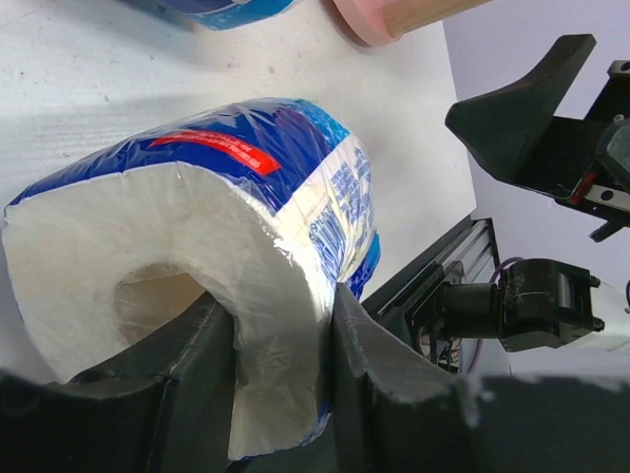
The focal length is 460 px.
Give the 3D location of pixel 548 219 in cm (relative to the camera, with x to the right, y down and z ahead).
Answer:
(37.9, -2.8, 75.2)

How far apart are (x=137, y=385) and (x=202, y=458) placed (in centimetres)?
4.2

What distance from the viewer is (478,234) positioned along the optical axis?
737mm

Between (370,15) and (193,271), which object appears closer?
(193,271)

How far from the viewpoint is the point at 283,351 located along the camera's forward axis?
0.118 m

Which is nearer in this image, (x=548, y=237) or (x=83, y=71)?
(x=83, y=71)

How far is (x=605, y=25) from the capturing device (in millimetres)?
643

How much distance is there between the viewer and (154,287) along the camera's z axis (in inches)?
4.95

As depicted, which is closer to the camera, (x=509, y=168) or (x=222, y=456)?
(x=222, y=456)

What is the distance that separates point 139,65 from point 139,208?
15.0 cm

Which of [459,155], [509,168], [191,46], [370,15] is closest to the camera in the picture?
[191,46]

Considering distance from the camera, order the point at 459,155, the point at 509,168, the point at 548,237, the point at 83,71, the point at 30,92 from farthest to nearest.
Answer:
1. the point at 548,237
2. the point at 459,155
3. the point at 509,168
4. the point at 83,71
5. the point at 30,92

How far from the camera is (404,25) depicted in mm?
425

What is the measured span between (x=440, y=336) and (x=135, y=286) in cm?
45.3

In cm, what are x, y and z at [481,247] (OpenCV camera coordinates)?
(26.8, 1.8, 74.4)

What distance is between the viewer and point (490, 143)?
273 millimetres

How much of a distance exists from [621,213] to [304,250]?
22.5 centimetres

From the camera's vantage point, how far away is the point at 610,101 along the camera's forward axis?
0.933ft

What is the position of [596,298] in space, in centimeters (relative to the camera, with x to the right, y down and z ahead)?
(27.4, 6.0, 45.0)

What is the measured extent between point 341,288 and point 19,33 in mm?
168

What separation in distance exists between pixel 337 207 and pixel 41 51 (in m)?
0.146

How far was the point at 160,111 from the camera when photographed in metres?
0.235

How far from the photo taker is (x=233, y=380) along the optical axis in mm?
125
